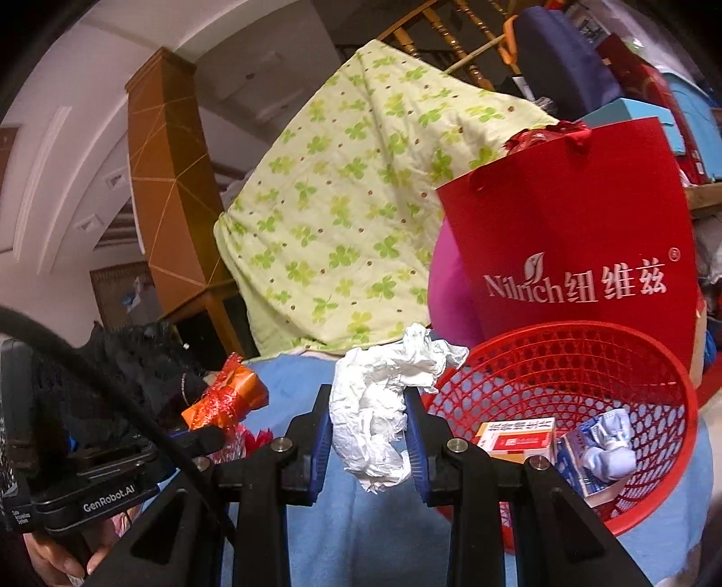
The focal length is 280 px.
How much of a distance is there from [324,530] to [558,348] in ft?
1.114

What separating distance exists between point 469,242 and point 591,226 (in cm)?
17.3

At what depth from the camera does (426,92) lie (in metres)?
0.730

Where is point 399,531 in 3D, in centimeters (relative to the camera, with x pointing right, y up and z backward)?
(3.5, -23.0, -22.9)

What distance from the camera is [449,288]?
521 mm

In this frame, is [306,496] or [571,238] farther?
[571,238]

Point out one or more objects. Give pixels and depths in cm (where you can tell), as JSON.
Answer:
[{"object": "red plastic mesh basket", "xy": [586, 357]}, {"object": "crumpled white tissue wad", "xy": [379, 406], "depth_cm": 11.0}]

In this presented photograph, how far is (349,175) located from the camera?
3.548 feet

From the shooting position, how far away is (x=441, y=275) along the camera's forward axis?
1.849 ft

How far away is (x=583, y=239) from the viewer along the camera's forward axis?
193 mm

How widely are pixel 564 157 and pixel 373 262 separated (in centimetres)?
96.2

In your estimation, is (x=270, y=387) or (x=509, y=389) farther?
(x=270, y=387)

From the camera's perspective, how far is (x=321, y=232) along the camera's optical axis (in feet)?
3.763

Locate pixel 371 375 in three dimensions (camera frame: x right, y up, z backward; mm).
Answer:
(2, -24, -114)

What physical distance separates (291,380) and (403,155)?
813mm

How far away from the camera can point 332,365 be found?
0.860 metres

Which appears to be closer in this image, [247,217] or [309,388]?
[309,388]

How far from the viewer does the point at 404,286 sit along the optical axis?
1.035 meters
